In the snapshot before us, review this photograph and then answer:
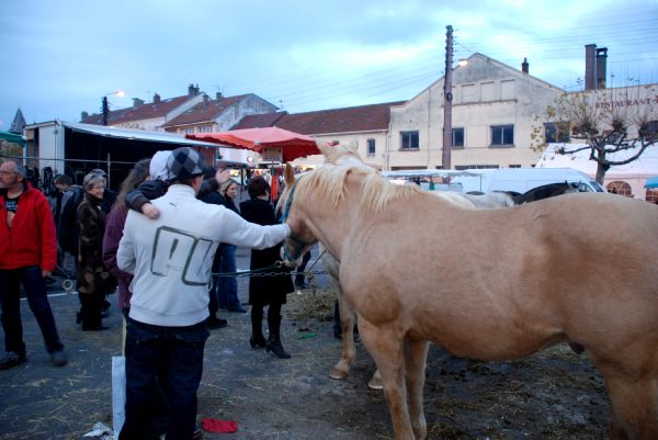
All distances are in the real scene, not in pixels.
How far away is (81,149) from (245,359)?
8516 millimetres

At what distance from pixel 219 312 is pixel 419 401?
414 centimetres

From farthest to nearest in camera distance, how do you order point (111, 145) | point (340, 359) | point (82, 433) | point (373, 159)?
point (373, 159), point (111, 145), point (340, 359), point (82, 433)

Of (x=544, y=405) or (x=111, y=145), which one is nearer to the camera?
(x=544, y=405)

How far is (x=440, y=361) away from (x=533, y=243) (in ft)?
9.43

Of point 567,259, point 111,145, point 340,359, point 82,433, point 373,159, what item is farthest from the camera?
point 373,159

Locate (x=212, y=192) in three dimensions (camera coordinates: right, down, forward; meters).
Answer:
(-1.40, -0.33, 5.38)

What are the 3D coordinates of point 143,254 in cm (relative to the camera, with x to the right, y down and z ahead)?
(-95, 17, 230)

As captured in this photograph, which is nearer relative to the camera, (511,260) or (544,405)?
(511,260)

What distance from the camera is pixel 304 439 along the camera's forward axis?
3098mm

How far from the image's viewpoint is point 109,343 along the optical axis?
5039 mm

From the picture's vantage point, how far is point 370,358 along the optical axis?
15.5 ft

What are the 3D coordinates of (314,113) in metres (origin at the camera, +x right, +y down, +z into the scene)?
(-1.25, -9.01, 38.03)

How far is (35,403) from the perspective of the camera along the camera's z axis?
3566mm

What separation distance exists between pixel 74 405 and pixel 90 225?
8.00ft

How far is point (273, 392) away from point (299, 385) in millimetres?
269

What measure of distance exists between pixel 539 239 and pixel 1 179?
461 cm

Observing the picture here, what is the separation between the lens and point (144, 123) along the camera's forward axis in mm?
47125

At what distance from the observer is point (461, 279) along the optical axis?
2207 mm

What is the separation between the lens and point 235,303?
21.4ft

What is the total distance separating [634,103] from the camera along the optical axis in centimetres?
1991

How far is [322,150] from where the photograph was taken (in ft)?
12.3

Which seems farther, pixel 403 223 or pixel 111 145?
pixel 111 145
